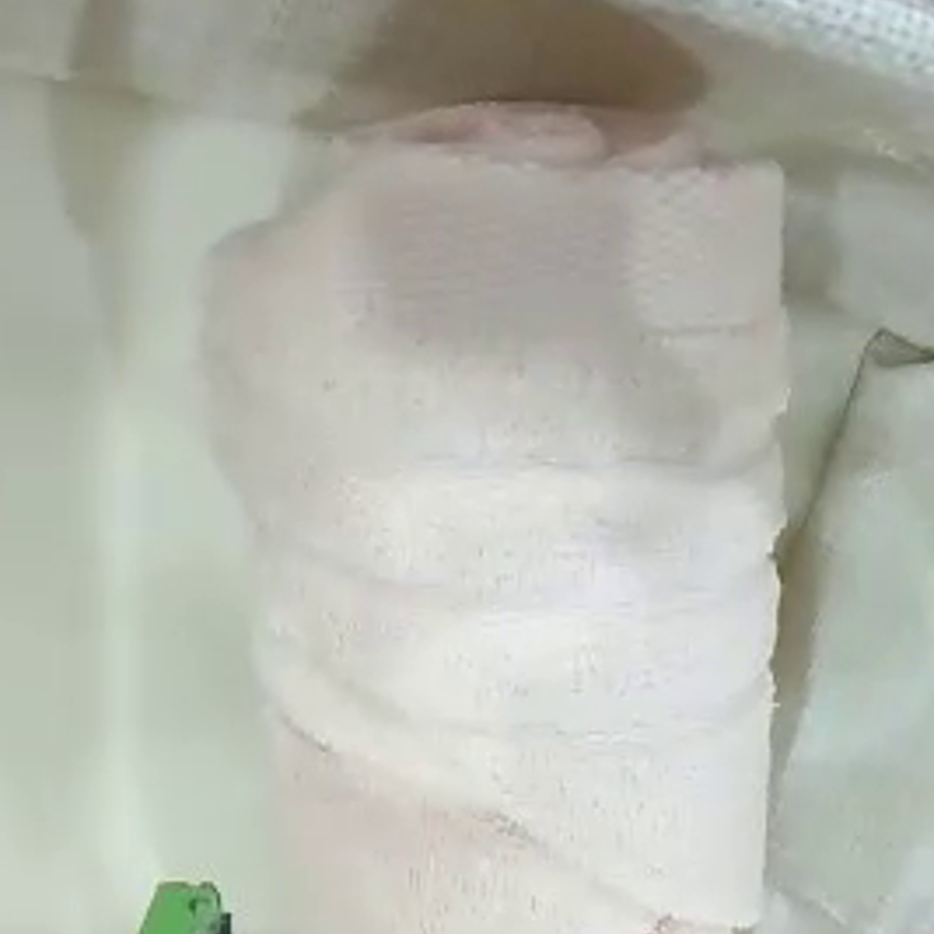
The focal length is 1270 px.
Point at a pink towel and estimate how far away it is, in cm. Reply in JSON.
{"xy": [512, 760], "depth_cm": 16.2}
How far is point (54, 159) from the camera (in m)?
0.170
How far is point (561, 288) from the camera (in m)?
0.135
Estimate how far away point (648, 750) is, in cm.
16.8
